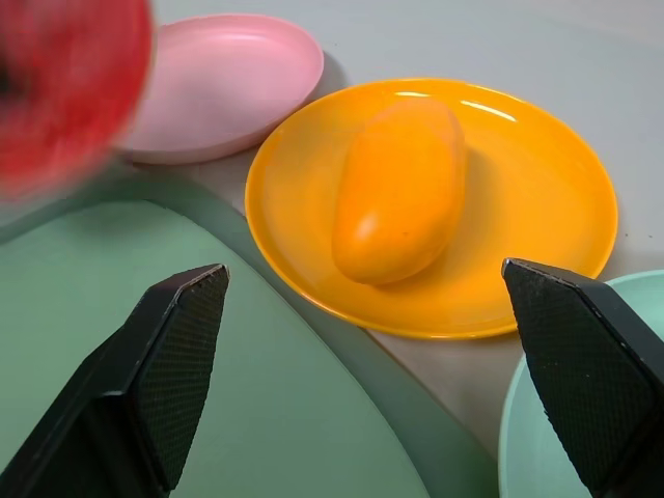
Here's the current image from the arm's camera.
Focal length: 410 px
> The pink plate at (234, 82) and the yellow plate at (540, 197): which of them is farther from the lens?
A. the yellow plate
B. the pink plate
B
> Is the mango at (400, 187) or pixel (276, 151) the nearer one?
A. pixel (276, 151)
B. the mango at (400, 187)
B
> the camera and pixel (397, 433) more than 9 in apart?
A. No
B. Yes
A
